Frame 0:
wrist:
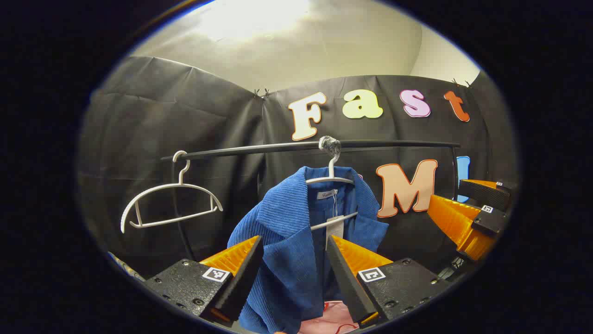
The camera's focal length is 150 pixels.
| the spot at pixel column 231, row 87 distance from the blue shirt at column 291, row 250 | 100.4 cm |
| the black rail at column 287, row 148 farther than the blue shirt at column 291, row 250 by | 11.9 cm |
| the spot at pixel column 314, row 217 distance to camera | 25.4 cm |
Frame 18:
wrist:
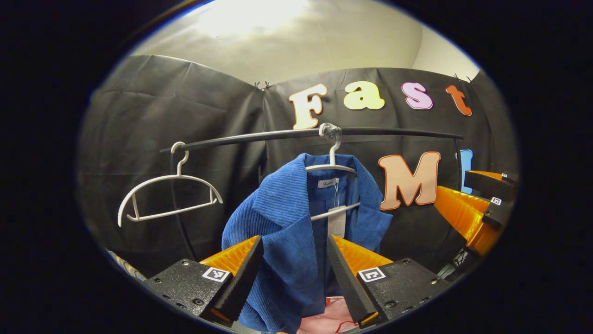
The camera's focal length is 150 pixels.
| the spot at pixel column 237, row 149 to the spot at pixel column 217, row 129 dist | 17.3 cm |
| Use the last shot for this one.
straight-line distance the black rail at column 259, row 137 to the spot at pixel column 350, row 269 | 25.5 cm |
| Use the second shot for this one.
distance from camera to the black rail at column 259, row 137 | 26.0 cm |
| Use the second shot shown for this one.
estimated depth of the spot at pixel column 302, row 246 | 14.9 cm |
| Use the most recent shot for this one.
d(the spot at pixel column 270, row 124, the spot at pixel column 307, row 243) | 92.4 cm |
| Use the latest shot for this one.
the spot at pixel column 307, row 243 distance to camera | 15.2 cm |
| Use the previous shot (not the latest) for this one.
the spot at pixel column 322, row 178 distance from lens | 24.3 cm |
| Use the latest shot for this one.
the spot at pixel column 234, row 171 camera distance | 71.3 cm |
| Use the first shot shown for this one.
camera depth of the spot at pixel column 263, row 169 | 93.4 cm |
